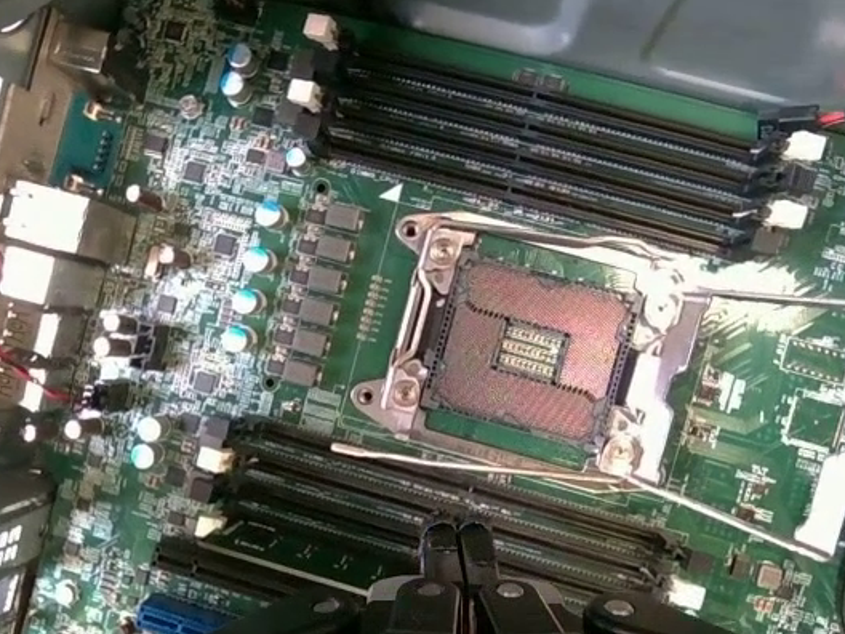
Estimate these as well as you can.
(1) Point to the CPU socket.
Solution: [533, 354]
